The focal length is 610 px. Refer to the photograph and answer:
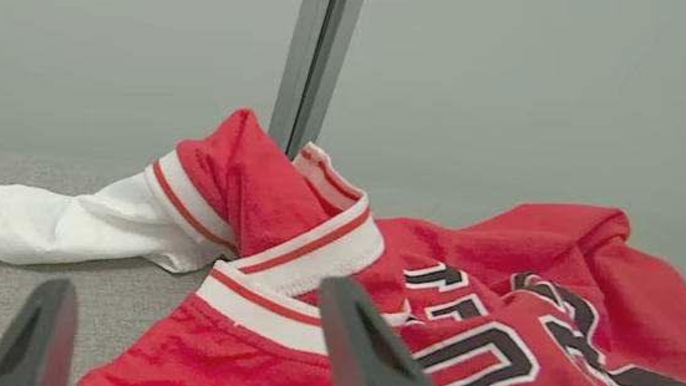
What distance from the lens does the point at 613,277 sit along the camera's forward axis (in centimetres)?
34.1

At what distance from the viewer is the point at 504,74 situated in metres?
0.796

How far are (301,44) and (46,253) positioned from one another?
0.485m

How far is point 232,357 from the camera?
21.2cm

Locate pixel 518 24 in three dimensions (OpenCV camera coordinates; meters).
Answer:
(0.196, -0.191, 0.768)

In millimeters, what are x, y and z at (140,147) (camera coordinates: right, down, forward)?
(-223, -49, 663)

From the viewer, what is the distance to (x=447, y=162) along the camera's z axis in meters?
0.836

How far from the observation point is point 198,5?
613 millimetres

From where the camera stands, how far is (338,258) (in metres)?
0.248

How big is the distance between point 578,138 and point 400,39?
1.004 feet

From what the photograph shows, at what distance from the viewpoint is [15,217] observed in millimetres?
240

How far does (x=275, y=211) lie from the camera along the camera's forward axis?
0.816 feet

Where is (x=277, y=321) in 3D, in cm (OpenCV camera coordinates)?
(-2.4, 4.8, 22.4)

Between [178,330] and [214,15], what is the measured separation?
476 millimetres

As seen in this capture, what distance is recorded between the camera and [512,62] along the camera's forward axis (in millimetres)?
793

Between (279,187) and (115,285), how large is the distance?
0.082 meters
